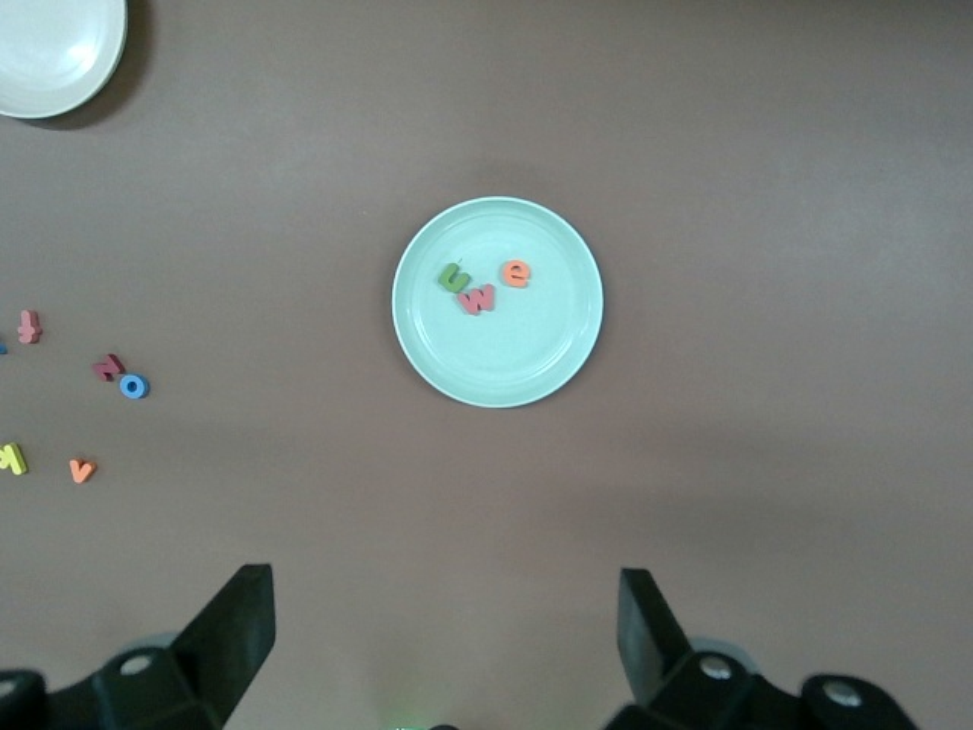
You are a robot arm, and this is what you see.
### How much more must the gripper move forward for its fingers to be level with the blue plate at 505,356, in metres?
0.426m along the approach axis.

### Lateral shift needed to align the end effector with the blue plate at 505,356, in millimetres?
From here, 30mm right.

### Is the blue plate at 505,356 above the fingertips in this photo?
Yes.

